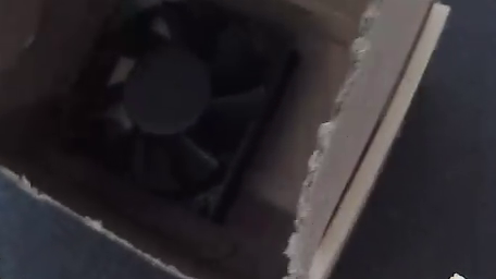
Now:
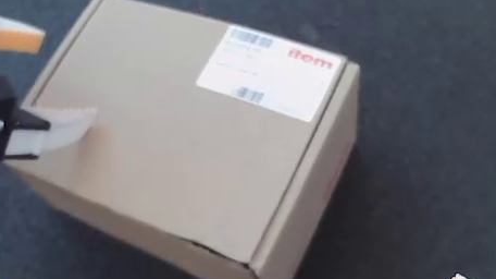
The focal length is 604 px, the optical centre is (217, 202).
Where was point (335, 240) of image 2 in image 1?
[388, 219]
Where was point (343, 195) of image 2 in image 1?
[401, 158]
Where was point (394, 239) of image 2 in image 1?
[461, 222]
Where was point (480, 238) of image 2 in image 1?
out of view
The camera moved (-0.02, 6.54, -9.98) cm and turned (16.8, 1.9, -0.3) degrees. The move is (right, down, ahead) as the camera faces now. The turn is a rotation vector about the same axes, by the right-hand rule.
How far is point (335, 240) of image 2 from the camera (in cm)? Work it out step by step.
In image 1: (388, 219)
Lens distortion: too large to triangulate
Depth by eye ≈ 36.5 cm
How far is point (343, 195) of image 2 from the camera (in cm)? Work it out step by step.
In image 1: (401, 158)
Lens distortion: too large to triangulate
Depth by eye ≈ 37.6 cm
